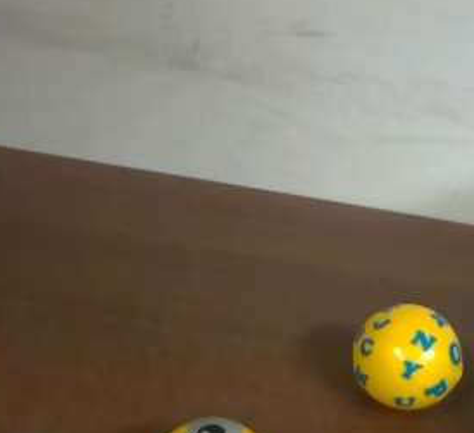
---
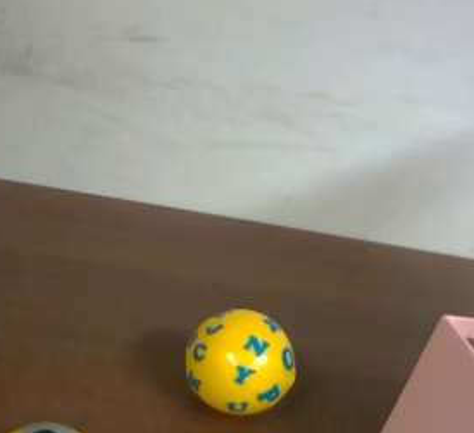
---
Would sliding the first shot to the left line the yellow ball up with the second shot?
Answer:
yes
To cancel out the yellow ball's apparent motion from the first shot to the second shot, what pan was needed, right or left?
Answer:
left
